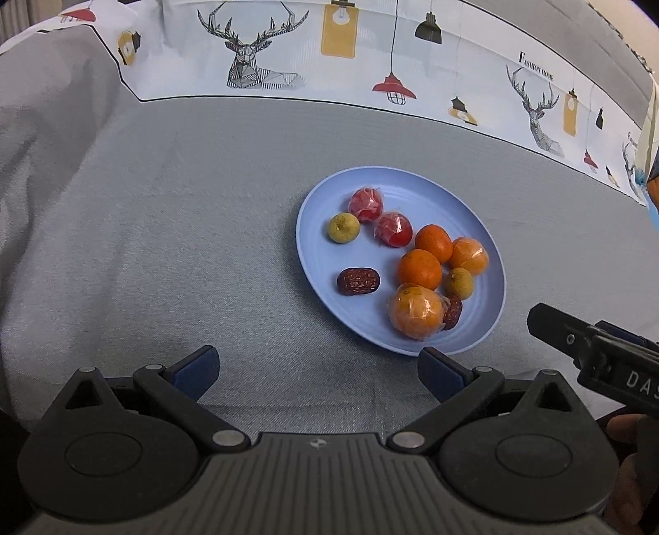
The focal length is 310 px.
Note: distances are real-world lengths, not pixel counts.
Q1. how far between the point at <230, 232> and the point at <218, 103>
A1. about 23.7 cm

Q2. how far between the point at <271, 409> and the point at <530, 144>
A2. about 66.6 cm

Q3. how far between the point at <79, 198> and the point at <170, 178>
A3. about 10.9 cm

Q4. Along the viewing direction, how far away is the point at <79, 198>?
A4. about 24.3 cm

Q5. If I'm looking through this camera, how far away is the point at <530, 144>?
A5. about 48.6 cm

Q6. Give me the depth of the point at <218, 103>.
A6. about 36.1 cm

